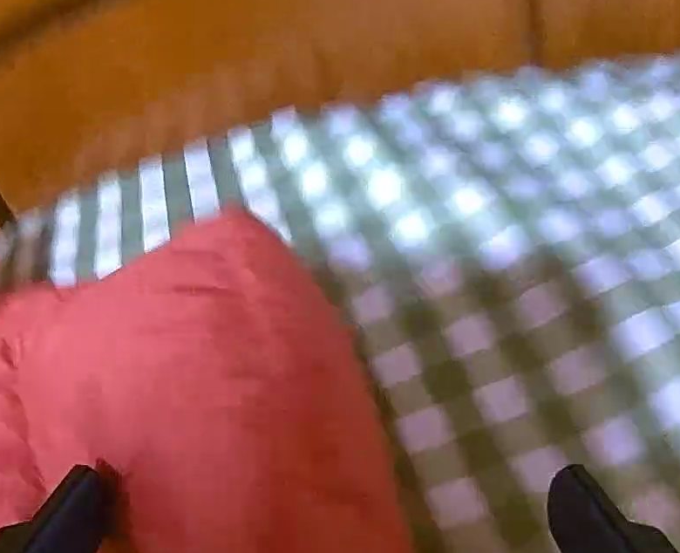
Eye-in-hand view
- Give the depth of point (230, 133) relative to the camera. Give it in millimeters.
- 335 millimeters
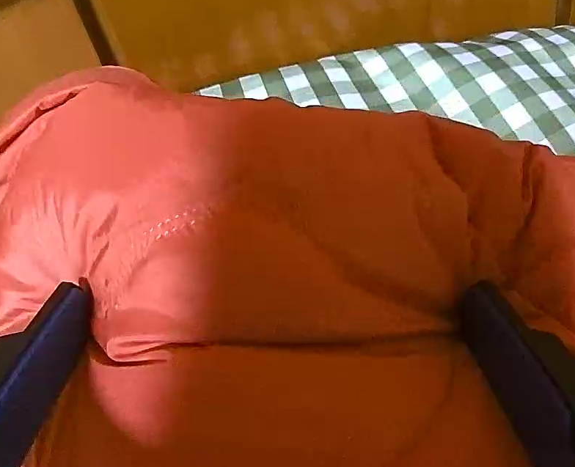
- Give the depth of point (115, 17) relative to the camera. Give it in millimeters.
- 248 millimeters
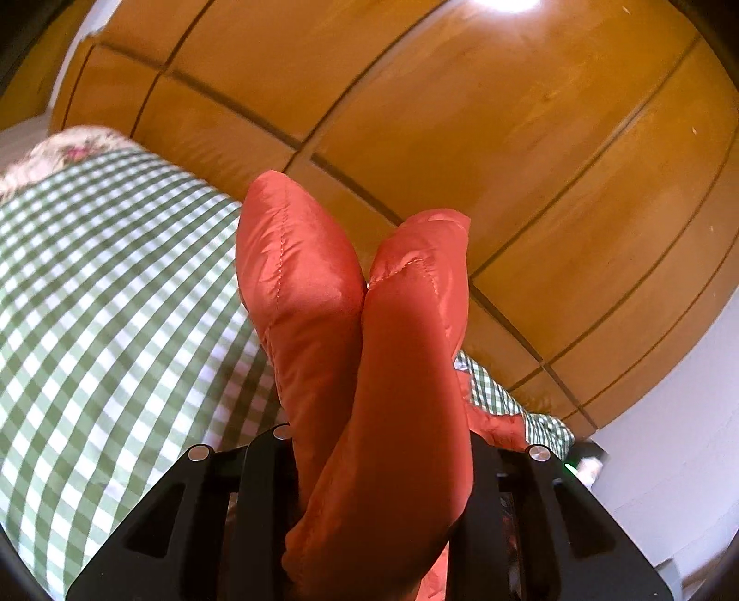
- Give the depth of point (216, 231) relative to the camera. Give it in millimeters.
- 363 millimeters
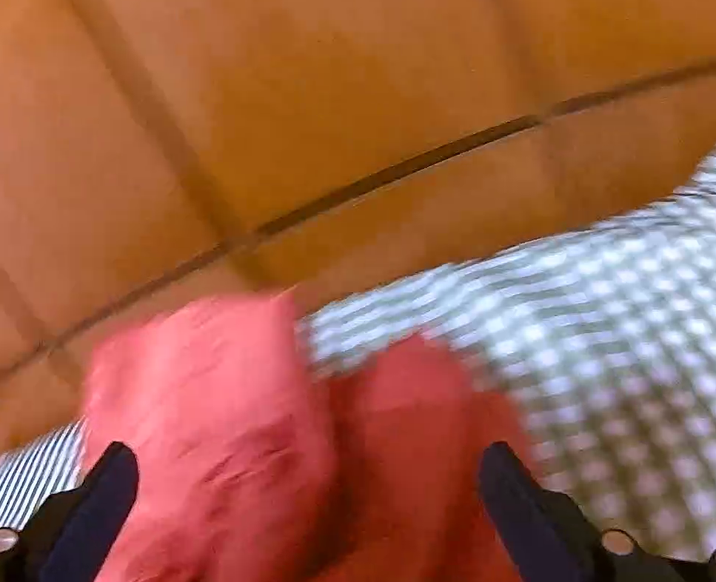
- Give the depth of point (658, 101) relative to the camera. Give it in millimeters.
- 428 millimeters
